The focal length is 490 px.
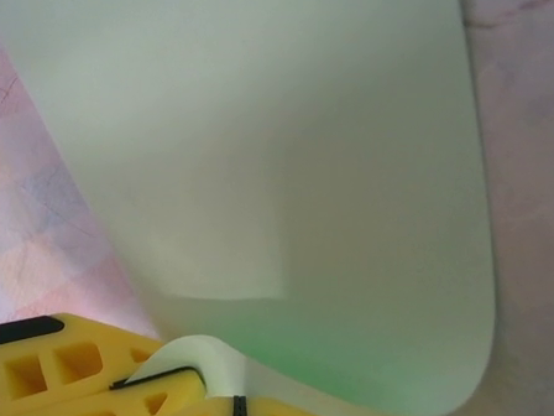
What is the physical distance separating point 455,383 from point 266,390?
4.1 centimetres

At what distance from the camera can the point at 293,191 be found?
0.078 m

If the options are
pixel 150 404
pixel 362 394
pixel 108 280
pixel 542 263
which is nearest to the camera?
pixel 542 263

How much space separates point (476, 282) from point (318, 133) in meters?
0.029

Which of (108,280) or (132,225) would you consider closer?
(132,225)

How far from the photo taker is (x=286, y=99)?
0.071m

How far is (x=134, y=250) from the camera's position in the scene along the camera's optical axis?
0.128 m

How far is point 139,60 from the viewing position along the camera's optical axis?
0.295 ft

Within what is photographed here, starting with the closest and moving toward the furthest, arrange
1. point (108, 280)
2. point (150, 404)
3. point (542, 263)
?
point (542, 263) → point (150, 404) → point (108, 280)

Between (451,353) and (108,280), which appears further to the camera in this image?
(108,280)

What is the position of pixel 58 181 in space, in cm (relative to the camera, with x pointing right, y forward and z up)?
(-6.7, 14.5, 0.8)

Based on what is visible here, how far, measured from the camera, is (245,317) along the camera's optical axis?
4.14 inches

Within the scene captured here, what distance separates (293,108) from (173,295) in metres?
0.071

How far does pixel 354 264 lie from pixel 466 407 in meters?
0.028

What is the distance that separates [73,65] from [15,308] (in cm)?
23.5

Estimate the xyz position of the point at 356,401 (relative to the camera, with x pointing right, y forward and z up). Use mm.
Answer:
(15, 92, -37)

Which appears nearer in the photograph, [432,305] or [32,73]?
[432,305]

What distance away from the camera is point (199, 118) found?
0.086 metres

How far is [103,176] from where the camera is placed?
120 mm

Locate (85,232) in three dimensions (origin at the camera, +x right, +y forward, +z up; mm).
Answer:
(-60, 148, -8)

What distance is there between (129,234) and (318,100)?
7.6 cm

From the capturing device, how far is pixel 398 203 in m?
0.067

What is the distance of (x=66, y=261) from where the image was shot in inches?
6.92
